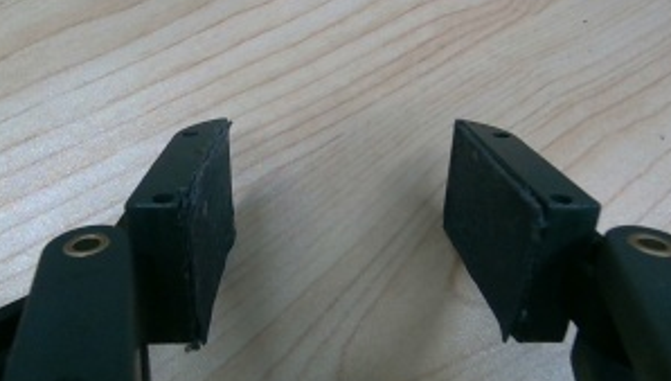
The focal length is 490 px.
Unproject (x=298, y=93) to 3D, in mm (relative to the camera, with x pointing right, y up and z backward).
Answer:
(-10, 25, -123)

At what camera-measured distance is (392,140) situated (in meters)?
0.120

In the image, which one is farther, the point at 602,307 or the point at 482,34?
the point at 482,34

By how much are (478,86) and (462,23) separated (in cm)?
2.1

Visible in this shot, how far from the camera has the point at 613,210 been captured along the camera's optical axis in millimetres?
116

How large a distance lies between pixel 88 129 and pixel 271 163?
0.046 meters

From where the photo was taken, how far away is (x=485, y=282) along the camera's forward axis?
0.085m

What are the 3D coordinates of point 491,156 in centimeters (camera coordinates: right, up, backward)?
(2.6, 0.6, -8.3)

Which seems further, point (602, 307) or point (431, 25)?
point (431, 25)

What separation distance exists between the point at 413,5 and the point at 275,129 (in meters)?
0.056

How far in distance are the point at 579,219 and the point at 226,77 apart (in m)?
0.089

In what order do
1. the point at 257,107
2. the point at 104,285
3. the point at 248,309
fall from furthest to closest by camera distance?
the point at 257,107 > the point at 248,309 > the point at 104,285

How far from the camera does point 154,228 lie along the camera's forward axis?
69 mm

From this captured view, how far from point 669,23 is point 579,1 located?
25 mm

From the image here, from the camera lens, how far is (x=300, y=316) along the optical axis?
0.330ft

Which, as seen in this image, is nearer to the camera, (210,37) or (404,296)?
(404,296)

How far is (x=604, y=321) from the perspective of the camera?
2.65 inches

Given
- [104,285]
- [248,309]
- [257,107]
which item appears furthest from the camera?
[257,107]

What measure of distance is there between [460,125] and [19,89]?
0.353ft

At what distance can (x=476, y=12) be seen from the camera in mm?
138

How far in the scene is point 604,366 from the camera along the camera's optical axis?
6.6 centimetres

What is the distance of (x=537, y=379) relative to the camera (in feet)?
0.324

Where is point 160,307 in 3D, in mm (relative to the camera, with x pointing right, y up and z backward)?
(-27, -18, -73)
